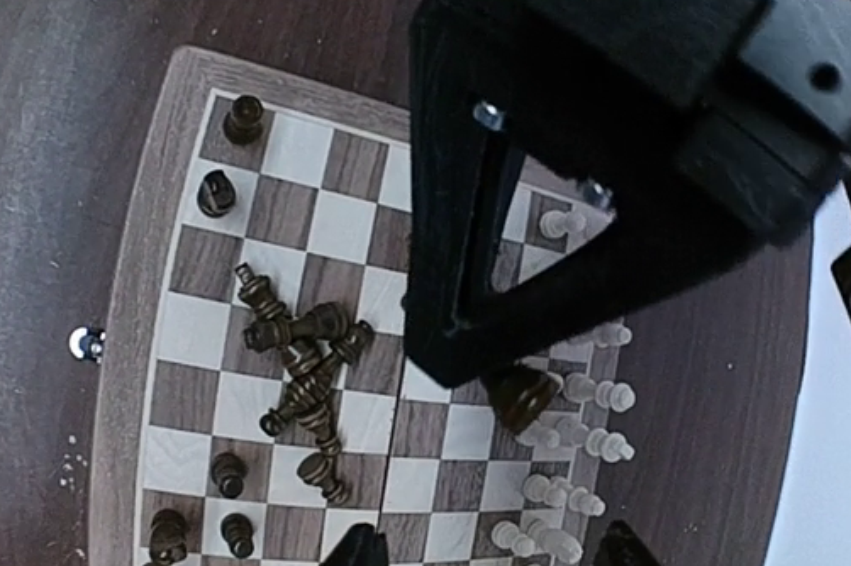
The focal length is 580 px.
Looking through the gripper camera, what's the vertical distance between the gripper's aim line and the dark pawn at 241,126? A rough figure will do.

up 0.04 m

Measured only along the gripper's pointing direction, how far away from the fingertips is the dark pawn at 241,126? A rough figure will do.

0.16 m

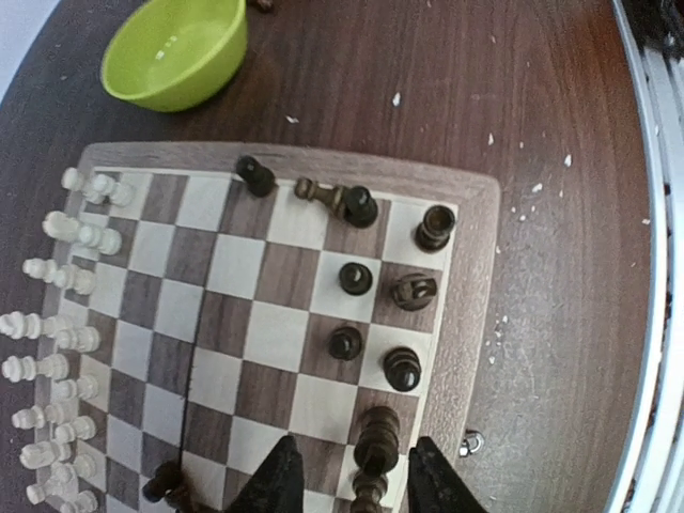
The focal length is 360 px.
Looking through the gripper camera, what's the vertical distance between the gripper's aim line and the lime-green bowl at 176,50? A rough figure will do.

up 0.15 m

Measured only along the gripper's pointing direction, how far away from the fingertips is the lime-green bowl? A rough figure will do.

0.21 m

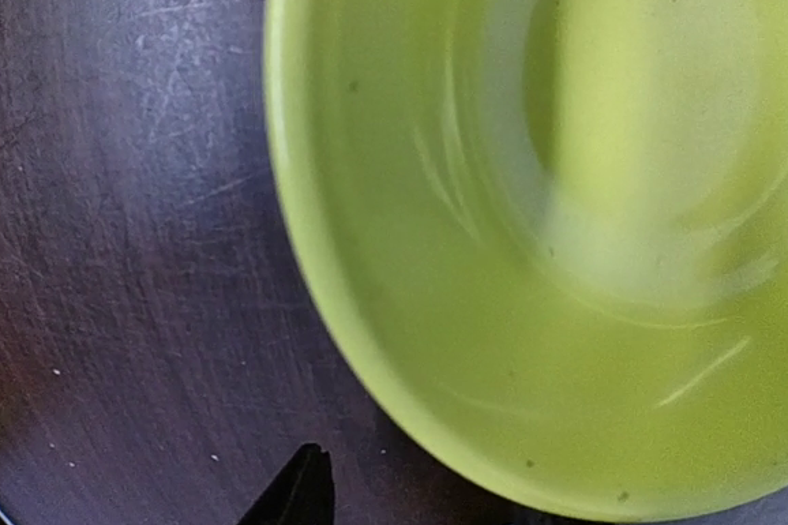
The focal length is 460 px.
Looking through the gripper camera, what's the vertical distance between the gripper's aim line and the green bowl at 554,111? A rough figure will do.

up 0.07 m

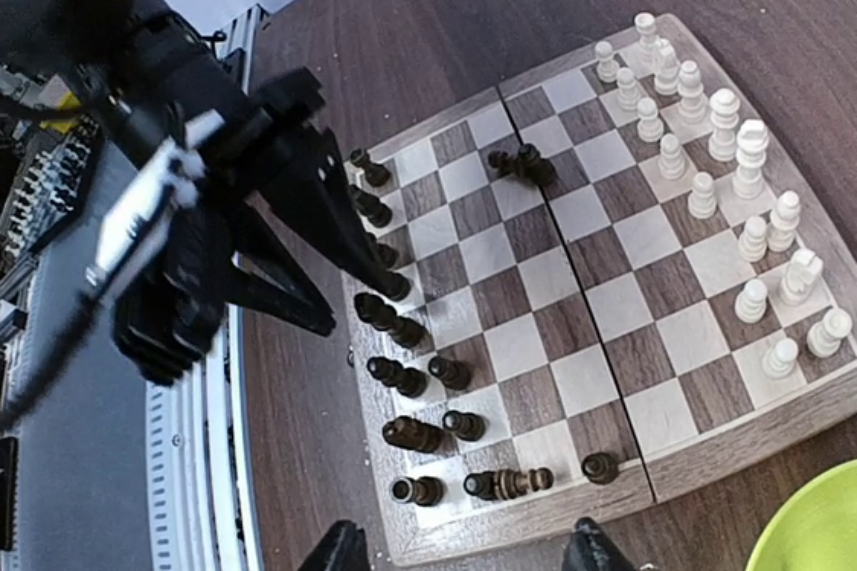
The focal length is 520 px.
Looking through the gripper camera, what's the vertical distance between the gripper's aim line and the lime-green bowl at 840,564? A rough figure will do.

down 0.11 m

